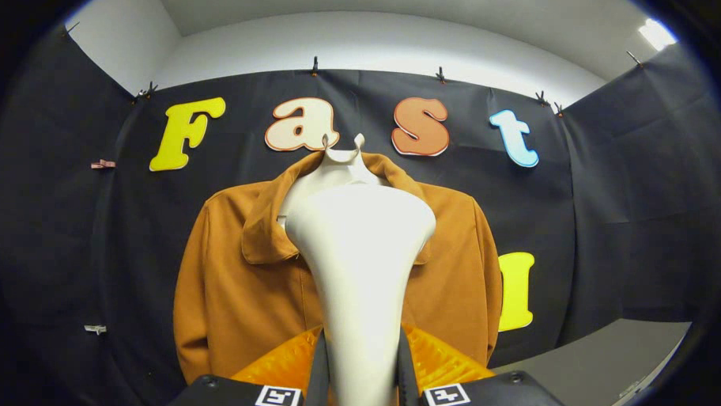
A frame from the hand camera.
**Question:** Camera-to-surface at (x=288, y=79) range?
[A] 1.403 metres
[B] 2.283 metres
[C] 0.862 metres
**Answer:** [C] 0.862 metres

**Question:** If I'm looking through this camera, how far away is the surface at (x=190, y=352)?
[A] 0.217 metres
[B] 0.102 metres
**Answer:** [A] 0.217 metres

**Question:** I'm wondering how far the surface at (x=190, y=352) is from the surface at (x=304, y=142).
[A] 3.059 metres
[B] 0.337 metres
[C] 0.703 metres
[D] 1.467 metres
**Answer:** [C] 0.703 metres

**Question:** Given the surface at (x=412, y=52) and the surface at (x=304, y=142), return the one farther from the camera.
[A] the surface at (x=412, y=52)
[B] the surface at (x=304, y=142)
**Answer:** [A] the surface at (x=412, y=52)

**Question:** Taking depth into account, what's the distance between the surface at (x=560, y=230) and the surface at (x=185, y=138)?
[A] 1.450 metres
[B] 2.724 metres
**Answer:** [A] 1.450 metres

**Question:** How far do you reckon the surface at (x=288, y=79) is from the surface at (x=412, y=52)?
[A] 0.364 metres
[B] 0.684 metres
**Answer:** [B] 0.684 metres

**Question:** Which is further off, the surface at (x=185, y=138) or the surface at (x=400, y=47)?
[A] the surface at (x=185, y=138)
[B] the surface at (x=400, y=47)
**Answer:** [B] the surface at (x=400, y=47)

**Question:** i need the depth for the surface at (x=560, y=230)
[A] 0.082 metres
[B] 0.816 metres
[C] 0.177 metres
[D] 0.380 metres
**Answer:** [B] 0.816 metres

